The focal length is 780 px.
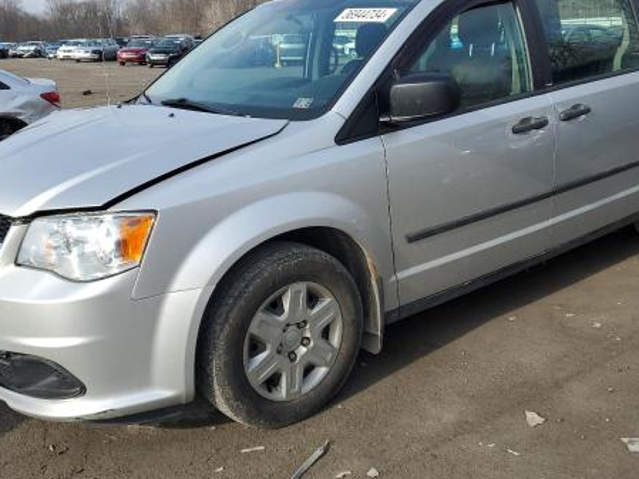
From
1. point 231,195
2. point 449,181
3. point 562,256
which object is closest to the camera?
point 231,195

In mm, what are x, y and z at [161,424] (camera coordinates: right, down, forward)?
(-686, 802, 3433)

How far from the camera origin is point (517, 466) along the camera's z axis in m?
2.97

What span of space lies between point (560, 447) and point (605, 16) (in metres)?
2.83

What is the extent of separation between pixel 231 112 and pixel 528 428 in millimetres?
1893

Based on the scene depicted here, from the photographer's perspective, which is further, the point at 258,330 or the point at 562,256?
the point at 562,256

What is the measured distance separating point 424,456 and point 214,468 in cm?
82

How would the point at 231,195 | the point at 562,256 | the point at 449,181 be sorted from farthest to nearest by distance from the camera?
the point at 562,256 > the point at 449,181 > the point at 231,195

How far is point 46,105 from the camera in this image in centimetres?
1054

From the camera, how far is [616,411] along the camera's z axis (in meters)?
3.32

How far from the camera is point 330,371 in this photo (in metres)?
3.40

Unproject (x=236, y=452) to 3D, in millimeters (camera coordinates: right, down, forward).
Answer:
(-331, 855, 3171)

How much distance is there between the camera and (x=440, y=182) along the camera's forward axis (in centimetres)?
362

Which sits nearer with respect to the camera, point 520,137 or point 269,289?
point 269,289

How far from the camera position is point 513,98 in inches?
157

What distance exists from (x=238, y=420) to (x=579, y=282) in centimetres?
262

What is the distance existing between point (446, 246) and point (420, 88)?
84 cm

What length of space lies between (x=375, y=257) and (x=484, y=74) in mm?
1190

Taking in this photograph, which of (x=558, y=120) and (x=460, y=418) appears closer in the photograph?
(x=460, y=418)

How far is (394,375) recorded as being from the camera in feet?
12.3

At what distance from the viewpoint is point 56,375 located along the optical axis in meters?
2.97

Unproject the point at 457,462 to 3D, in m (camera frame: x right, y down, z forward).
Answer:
(0.53, 0.86, 3.02)

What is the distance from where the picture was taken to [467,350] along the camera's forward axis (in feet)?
13.1
